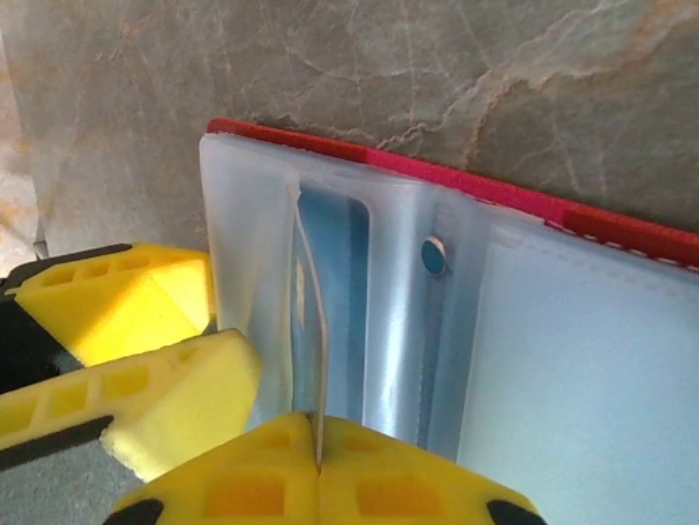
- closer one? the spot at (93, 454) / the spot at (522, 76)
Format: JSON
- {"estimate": "spot at (522, 76)"}
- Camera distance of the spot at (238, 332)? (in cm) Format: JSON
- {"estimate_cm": 12.8}
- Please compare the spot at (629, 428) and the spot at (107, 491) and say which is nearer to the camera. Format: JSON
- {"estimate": "spot at (629, 428)"}
